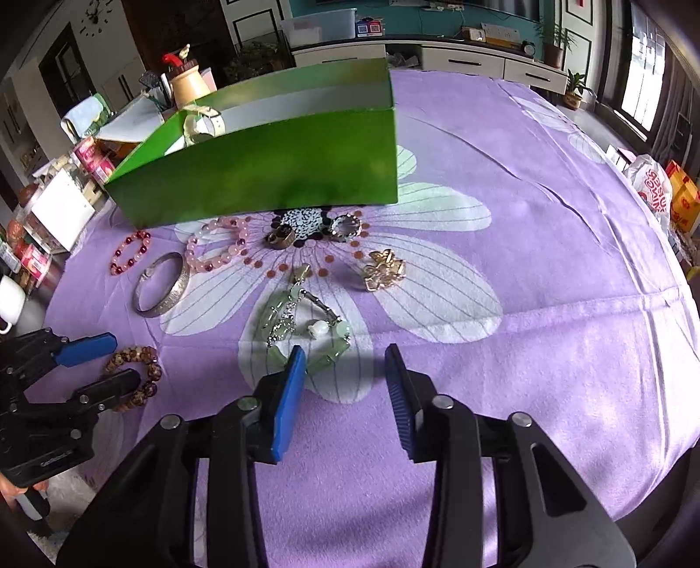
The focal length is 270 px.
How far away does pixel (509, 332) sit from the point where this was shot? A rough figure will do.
roughly 125 millimetres

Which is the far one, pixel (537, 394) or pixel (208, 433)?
pixel (537, 394)

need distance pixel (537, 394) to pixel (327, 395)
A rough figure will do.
roughly 109 millimetres

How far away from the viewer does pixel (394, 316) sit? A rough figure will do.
roughly 142 millimetres

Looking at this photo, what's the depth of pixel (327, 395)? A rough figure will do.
roughly 124 millimetres

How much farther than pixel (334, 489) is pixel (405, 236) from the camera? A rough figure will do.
roughly 73 millimetres

